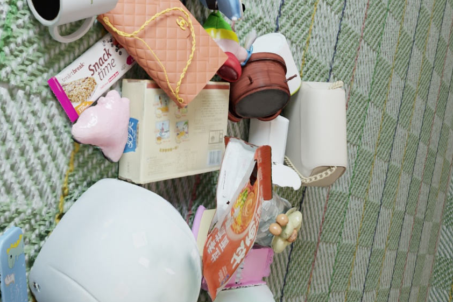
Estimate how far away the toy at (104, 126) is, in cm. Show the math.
Opposite edges: (115, 90), (83, 144)
True size ~ 8.7 cm
Apparent size = sqrt((115 - 83)**2 + (144 - 90)**2) = 63 px
Focal length ~ 490 px
Distance from the camera = focal length * true size / apparent size = 490 * 8.7 / 63 = 67.7 cm
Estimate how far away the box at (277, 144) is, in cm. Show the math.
Opposite edges: (278, 115), (294, 189)
True size ~ 14.7 cm
Apparent size = sqrt((294 - 278)**2 + (189 - 115)**2) = 76 px
Distance from the camera = focal length * true size / apparent size = 490 * 14.7 / 76 = 94.8 cm
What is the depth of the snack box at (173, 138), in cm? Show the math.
Opposite edges: (127, 131), (226, 131)
True size ~ 15.9 cm
Apparent size = 226 - 127 = 99 px
Distance from the camera = focal length * true size / apparent size = 490 * 15.9 / 99 = 78.7 cm
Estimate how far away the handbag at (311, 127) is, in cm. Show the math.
Opposite edges: (312, 81), (314, 186)
True size ~ 21.3 cm
Apparent size = sqrt((314 - 312)**2 + (186 - 81)**2) = 105 px
Distance from the camera = focal length * true size / apparent size = 490 * 21.3 / 105 = 99.4 cm
